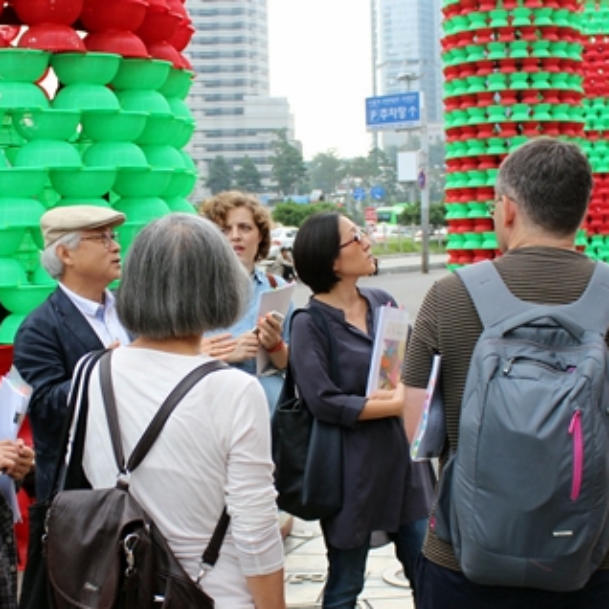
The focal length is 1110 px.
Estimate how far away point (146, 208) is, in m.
5.215
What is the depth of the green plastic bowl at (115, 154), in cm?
508.6
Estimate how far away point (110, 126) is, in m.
5.070
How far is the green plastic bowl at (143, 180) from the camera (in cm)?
518.8
